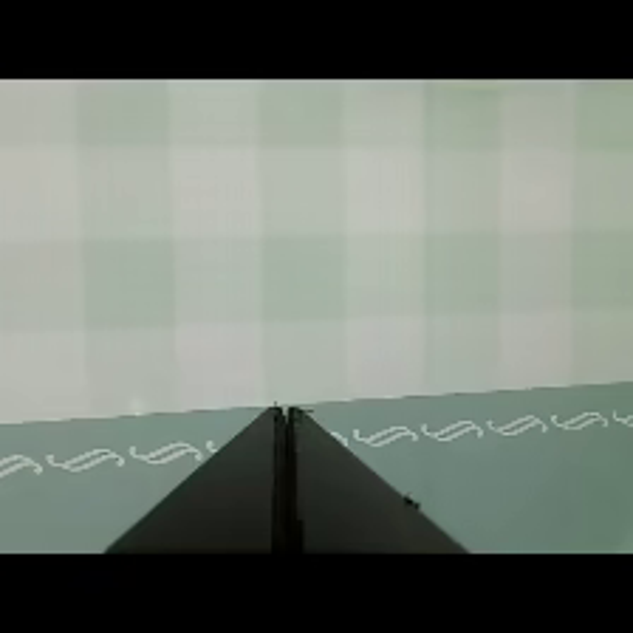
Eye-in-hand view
In this image, the depth of the surface at column 563, row 97 is roughly 331 millimetres.
The camera sees the surface at column 52, row 303 at a depth of 294 millimetres.
The camera sees the surface at column 512, row 227 at a depth of 333 millimetres.
The actual distance between the surface at column 597, row 332 and the surface at column 244, row 337 is close to 182 millimetres.
